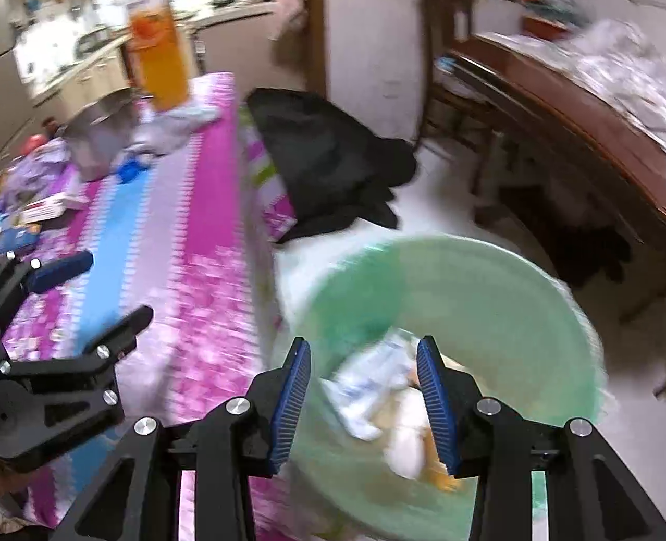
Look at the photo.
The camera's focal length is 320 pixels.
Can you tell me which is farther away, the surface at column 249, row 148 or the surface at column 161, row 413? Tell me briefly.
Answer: the surface at column 249, row 148
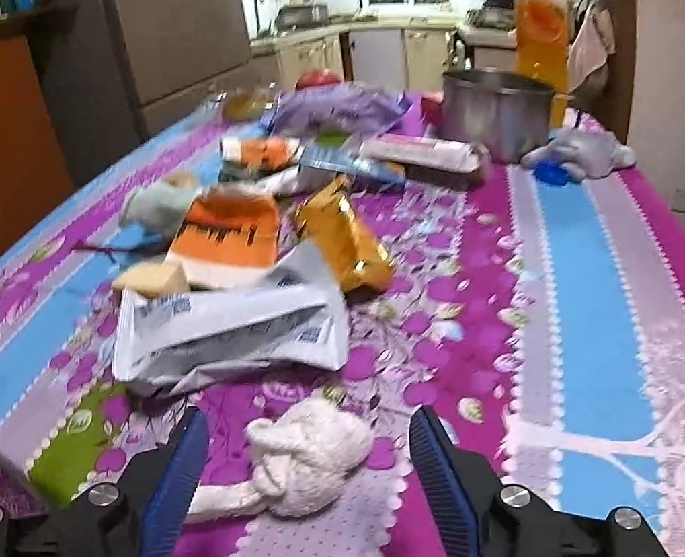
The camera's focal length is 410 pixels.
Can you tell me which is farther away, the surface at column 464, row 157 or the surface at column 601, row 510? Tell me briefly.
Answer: the surface at column 464, row 157
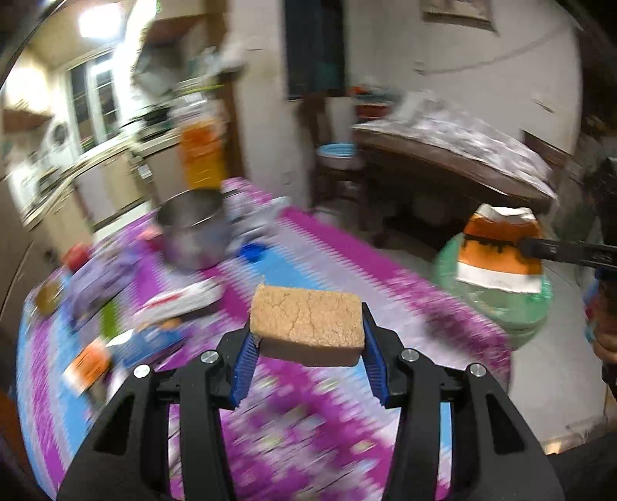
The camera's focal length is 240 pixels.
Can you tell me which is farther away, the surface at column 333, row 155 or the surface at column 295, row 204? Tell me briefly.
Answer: the surface at column 295, row 204
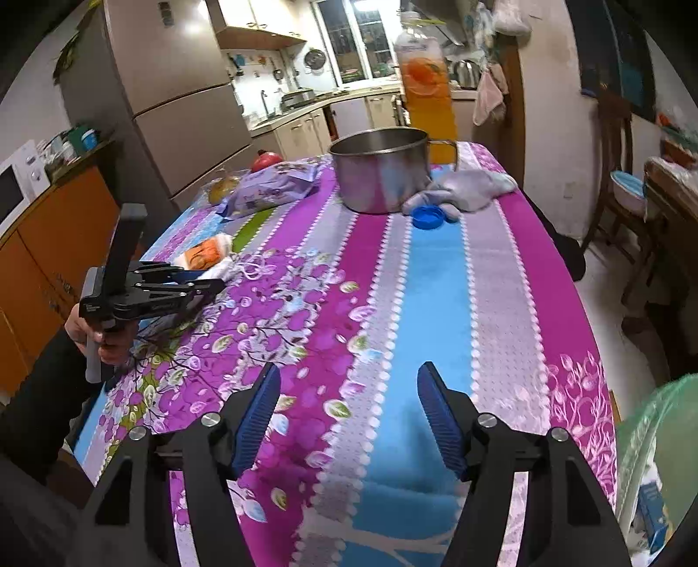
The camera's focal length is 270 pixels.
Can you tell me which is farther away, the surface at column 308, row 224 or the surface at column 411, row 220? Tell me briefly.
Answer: the surface at column 308, row 224
